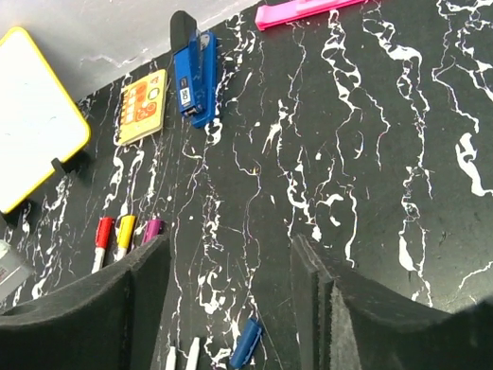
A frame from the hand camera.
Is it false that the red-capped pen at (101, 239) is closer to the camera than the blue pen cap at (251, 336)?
Yes
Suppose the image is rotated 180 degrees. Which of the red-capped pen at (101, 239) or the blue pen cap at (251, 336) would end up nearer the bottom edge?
The red-capped pen
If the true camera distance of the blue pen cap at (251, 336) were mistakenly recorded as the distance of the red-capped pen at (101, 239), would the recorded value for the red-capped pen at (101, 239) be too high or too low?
Too low
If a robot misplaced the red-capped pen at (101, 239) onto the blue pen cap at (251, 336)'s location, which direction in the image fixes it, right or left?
Left
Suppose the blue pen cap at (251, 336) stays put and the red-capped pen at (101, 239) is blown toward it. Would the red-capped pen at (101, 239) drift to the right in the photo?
Yes
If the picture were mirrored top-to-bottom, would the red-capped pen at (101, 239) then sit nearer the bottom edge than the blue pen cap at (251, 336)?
Yes
